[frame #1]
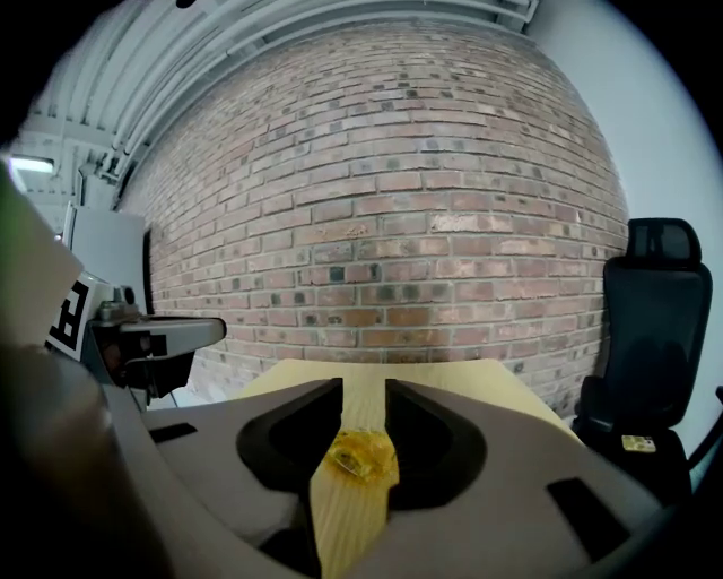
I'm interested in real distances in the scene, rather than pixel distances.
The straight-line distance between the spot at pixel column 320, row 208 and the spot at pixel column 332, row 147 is twenty centimetres.
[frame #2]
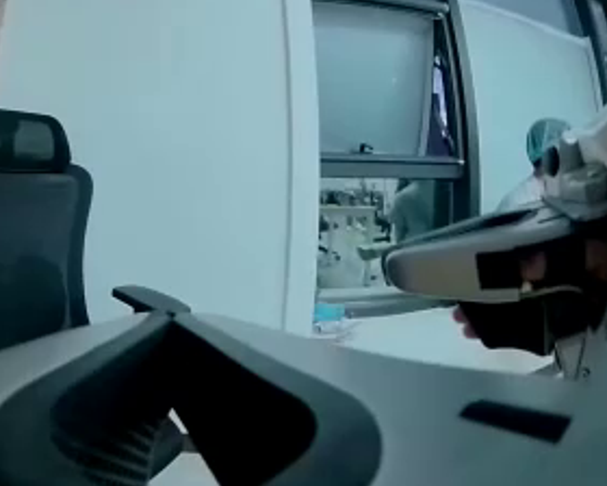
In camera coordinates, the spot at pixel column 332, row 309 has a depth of one hundred forty-two centimetres.
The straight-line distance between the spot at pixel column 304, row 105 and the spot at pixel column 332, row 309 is eighty-one centimetres.
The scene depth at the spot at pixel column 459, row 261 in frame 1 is thirty-nine centimetres.
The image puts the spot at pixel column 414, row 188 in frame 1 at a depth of thirty-eight centimetres.
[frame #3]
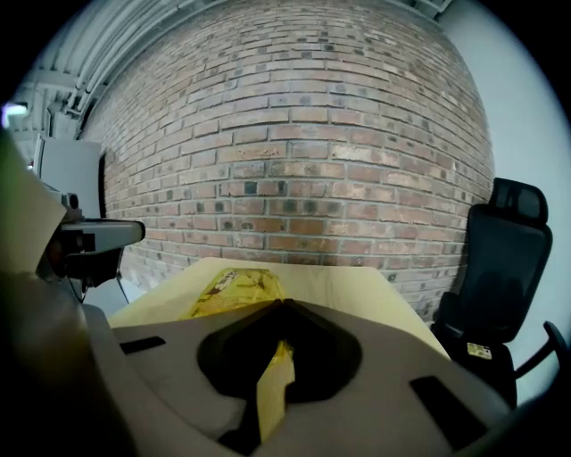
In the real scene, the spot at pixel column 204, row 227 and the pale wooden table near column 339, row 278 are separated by forty-nine centimetres, point to point.
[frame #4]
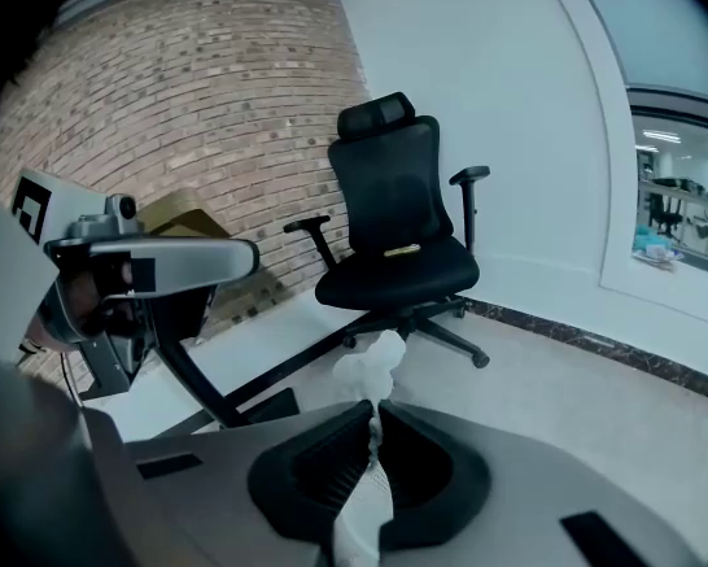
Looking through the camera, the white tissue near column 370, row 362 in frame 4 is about twelve centimetres away.
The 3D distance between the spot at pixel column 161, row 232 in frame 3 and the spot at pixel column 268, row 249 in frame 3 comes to fifty-four centimetres.
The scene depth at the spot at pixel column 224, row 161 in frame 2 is ninety-eight centimetres.
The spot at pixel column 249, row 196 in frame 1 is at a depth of forty-seven centimetres.
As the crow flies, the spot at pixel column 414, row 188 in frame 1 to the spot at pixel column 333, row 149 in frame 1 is twenty-six centimetres.
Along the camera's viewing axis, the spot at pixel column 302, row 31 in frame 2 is one hundred one centimetres out.
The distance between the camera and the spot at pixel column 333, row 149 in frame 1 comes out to forty centimetres.
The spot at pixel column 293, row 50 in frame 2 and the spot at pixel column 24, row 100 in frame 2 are ninety-five centimetres apart.
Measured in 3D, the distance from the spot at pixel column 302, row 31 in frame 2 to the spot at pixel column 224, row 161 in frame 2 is fifty-four centimetres.
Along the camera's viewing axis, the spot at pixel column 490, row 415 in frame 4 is forty-five centimetres out.
